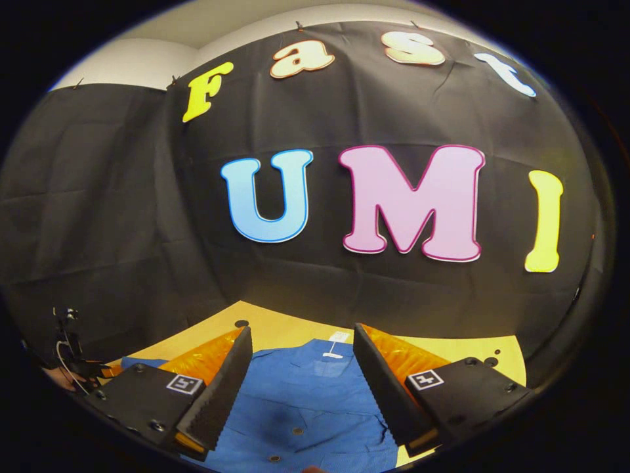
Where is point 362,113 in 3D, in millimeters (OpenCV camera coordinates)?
(141, -388, 485)

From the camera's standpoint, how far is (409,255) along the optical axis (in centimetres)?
51.9

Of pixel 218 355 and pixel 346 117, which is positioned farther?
pixel 346 117

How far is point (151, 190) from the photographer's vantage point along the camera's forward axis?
0.758 m

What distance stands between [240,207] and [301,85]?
547 millimetres

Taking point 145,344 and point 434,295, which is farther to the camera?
point 145,344

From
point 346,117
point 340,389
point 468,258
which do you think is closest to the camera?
point 340,389

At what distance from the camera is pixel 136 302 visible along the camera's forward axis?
752mm

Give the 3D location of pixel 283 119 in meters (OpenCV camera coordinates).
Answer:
(-0.092, -0.433, 0.579)

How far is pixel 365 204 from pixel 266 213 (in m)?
0.329

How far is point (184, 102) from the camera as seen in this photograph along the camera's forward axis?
68.3 centimetres

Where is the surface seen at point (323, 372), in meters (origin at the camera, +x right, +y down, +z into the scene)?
(0.032, 0.402, 0.444)

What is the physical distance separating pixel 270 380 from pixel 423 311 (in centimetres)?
48.2

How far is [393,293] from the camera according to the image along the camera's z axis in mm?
566

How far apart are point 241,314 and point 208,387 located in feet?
2.619

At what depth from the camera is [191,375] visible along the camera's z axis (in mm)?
68

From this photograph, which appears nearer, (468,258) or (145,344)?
(468,258)

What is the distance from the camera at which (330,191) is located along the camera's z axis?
0.580 metres

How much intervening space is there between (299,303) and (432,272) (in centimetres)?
47.3

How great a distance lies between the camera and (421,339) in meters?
0.551

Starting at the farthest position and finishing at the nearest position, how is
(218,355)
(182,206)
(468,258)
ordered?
1. (182,206)
2. (468,258)
3. (218,355)

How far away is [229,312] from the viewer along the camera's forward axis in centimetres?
77.7

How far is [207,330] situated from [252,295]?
0.267 m
